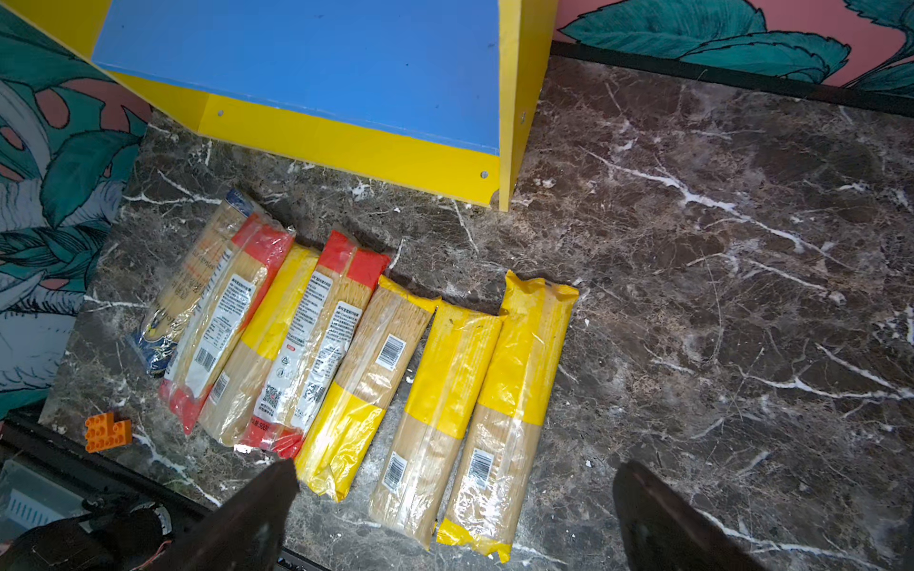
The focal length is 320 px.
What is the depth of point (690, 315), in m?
0.387
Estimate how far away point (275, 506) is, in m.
0.084
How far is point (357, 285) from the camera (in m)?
0.414
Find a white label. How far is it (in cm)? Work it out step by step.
Position in the image: (236, 298)
Edges: (189, 388), (246, 280)
Size in pixels = √((246 − 189)² + (388 − 280)²) = 122 px
Real size ≈ 15.9 cm
Distance = focal length × real size / size in pixels = 320 × 15.9 / 122 = 41.7 cm
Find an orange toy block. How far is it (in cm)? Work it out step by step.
Position in the image: (106, 433)
Edges: (103, 413), (110, 448)
Size in pixels = √((110 − 103)² + (448 − 413)²) = 36 px
Real size ≈ 4.8 cm
Distance = focal length × real size / size in pixels = 320 × 4.8 / 36 = 42.7 cm
